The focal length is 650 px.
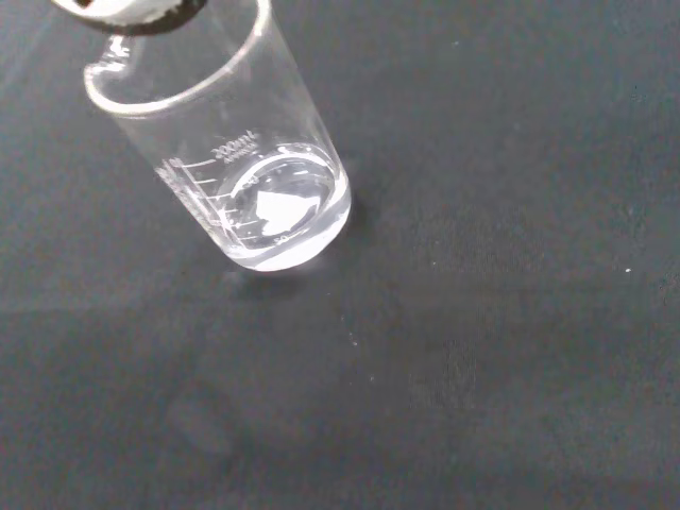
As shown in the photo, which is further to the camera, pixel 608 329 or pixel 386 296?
pixel 386 296

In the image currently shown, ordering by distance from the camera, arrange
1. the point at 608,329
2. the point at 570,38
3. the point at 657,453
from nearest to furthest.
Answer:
1. the point at 657,453
2. the point at 608,329
3. the point at 570,38

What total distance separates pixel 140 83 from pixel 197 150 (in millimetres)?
44

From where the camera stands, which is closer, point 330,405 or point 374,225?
point 330,405

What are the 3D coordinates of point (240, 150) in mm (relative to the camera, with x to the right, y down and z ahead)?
(-36, -37, 229)

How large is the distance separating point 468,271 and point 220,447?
0.112 meters

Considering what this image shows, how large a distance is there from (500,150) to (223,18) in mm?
124

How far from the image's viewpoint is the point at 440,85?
0.312m

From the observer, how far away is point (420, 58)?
0.329 meters

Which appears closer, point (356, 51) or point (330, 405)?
point (330, 405)

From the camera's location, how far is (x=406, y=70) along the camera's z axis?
1.073 feet

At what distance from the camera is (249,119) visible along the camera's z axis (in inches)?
8.74

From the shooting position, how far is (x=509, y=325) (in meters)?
0.227

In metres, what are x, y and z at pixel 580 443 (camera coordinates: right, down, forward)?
(0.071, 0.056, 0.197)

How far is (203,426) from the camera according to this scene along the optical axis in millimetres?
243

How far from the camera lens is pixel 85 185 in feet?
1.176

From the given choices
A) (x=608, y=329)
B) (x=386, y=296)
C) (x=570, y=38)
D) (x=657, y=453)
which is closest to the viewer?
(x=657, y=453)

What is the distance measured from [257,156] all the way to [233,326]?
0.074 meters

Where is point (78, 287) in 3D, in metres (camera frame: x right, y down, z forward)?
(-0.126, 0.015, 0.312)

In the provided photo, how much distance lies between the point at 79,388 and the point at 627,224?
22.6cm

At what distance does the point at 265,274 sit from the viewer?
277mm

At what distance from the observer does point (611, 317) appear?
21.7cm

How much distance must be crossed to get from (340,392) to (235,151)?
94mm
